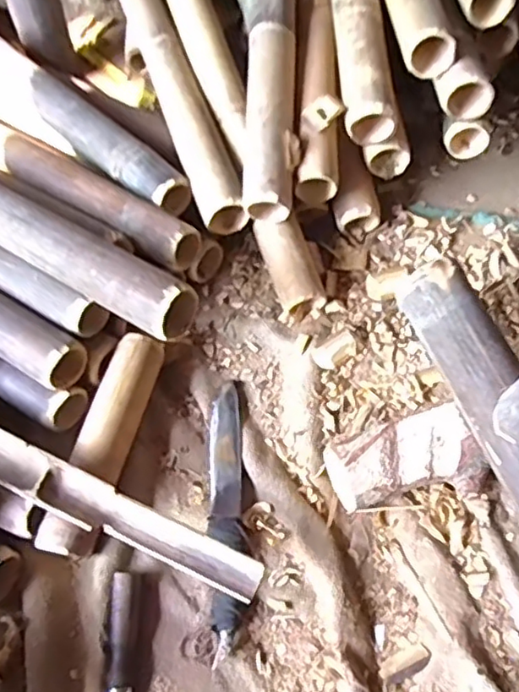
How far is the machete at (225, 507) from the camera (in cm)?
62.4
